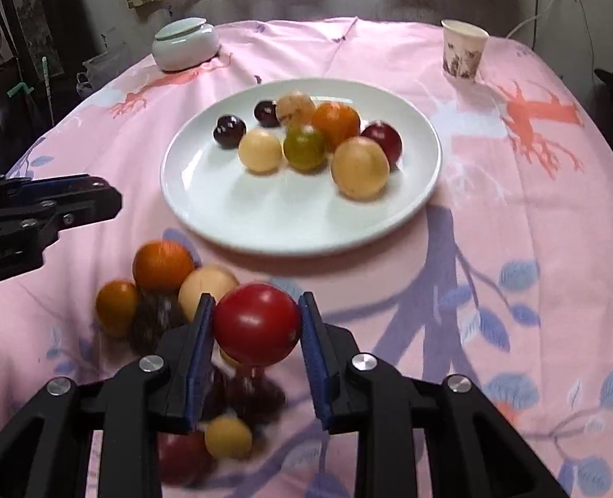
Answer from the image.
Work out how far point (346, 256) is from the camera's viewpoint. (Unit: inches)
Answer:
9.2 inches, roughly.
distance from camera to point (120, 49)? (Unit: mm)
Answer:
Somewhere near 880 millimetres.
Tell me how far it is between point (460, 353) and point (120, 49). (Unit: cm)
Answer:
They're about 132.8 centimetres apart.
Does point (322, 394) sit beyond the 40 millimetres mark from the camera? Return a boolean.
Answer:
true
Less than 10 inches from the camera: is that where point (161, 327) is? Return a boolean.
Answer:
true
